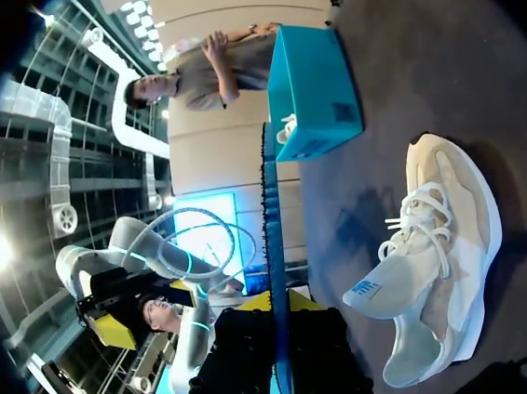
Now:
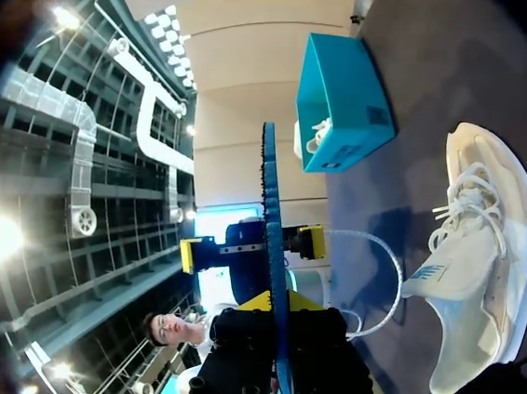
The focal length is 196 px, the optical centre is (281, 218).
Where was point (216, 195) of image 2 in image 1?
[194, 181]
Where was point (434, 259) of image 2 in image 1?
[373, 275]
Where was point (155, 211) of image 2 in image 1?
[134, 200]
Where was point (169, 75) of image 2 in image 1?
[144, 61]
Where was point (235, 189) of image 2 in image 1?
[211, 174]
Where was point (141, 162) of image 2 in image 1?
[117, 151]
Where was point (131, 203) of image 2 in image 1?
[110, 194]
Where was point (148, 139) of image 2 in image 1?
[124, 128]
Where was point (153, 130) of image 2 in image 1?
[128, 118]
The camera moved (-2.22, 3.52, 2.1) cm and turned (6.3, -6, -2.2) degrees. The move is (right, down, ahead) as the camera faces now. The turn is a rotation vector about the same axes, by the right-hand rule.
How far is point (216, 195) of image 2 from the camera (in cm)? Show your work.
Match in image 1: (194, 181)
Lens distortion: too large to triangulate
Depth by eye ~ 196.9 cm
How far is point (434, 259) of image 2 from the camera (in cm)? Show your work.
Match in image 1: (373, 275)
Lens distortion: too large to triangulate
Depth by eye ~ 10.9 cm
